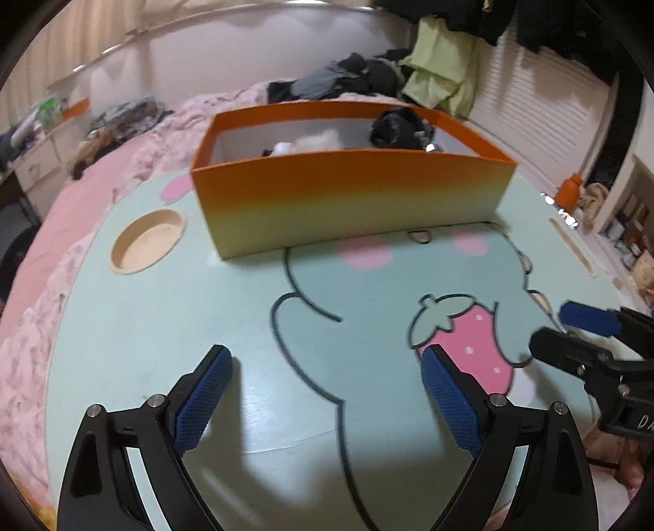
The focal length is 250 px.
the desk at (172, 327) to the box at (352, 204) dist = 13cm
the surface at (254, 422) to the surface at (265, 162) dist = 12cm
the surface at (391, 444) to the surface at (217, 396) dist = 8cm
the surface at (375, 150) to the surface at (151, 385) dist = 17cm
